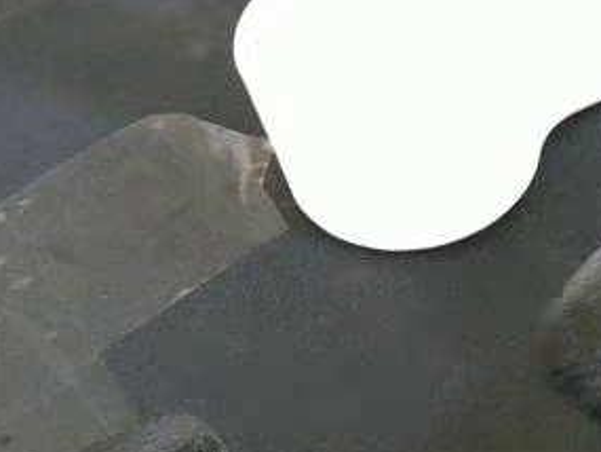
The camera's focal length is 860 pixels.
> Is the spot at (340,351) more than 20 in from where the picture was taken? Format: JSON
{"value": false}
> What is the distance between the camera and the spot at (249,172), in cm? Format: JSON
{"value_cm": 21.5}
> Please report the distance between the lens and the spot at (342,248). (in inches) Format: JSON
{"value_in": 7.9}
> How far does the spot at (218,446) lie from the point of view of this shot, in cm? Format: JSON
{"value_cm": 10.9}
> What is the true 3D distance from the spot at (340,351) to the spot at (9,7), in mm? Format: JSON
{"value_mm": 151}
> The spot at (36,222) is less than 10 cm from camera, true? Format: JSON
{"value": false}
